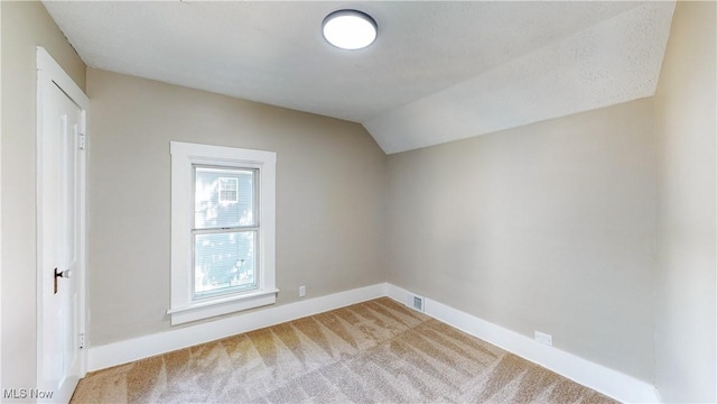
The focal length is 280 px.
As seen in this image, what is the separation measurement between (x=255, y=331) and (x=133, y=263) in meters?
1.29

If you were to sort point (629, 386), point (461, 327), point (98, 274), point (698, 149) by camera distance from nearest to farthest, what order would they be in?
point (698, 149) → point (629, 386) → point (98, 274) → point (461, 327)

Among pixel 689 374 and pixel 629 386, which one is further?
pixel 629 386

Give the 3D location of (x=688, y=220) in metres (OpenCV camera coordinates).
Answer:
(1.58, 0.09, 1.32)

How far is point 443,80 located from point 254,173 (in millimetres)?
2084

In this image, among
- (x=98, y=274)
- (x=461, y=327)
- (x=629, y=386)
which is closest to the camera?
(x=629, y=386)

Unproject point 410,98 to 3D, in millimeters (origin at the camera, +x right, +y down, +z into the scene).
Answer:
(523, -1041, 2777)

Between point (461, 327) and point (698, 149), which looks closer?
point (698, 149)

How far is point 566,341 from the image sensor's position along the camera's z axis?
2.19m

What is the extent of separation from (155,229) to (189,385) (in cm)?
130

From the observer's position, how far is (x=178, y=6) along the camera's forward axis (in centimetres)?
149

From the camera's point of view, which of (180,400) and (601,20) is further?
(180,400)

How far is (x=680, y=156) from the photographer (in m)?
1.38

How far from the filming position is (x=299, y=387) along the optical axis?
80.5 inches

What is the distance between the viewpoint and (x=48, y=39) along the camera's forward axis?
1548 millimetres

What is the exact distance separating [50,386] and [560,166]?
145 inches

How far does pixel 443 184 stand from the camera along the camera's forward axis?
319 cm

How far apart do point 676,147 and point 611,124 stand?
0.62m

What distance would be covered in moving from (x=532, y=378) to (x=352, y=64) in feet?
9.10

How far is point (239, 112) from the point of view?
9.22 ft

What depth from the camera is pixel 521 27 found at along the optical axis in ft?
5.30

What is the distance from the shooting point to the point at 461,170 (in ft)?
9.80

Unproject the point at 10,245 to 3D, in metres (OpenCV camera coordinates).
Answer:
(-1.49, 0.18, 1.18)
